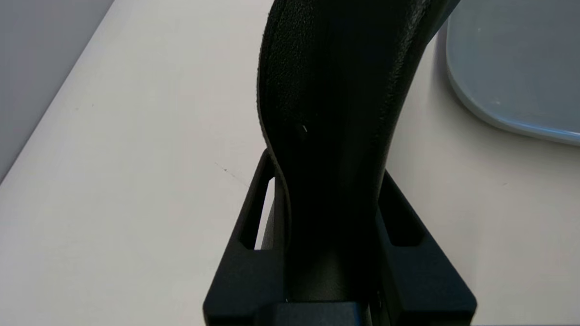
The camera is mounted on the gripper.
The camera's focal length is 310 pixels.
Operator: Check whether the point at (417, 147) lies at a greater depth than the case near (336, 97).
Robot: yes
Operator: Where along the depth axis is the point at (73, 265), counting from the camera in cm?
Robot: 17.5
Operator: In this picture, how far from the camera is the point at (193, 172) in cm?
Robot: 18.6
Operator: please estimate depth for the point at (178, 261)
[cm]
Robot: 17.0
